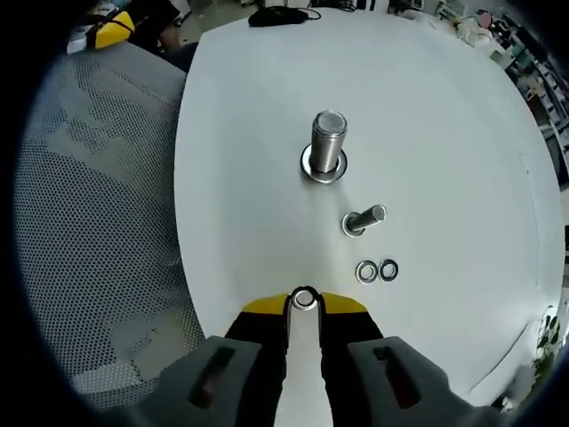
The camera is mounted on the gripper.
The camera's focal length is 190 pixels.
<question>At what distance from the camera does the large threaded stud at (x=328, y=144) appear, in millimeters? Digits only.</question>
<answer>105</answer>
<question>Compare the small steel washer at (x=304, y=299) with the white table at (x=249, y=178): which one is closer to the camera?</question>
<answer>small steel washer</answer>
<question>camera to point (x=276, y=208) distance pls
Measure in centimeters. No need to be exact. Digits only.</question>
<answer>16</answer>
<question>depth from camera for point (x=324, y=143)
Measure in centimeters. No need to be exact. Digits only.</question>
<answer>11</answer>
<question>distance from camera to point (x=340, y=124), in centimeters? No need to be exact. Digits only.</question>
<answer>9</answer>
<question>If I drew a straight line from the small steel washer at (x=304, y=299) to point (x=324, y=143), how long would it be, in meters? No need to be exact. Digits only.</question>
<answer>0.10</answer>
